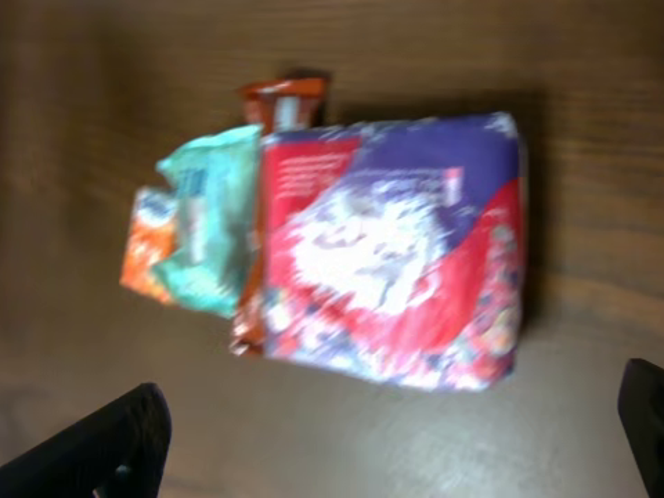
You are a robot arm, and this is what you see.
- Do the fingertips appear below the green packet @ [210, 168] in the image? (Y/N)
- Y.
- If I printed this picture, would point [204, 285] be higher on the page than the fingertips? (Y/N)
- Y.
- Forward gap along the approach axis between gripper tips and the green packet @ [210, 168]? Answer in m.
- 0.197 metres.
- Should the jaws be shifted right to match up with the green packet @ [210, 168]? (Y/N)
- N.
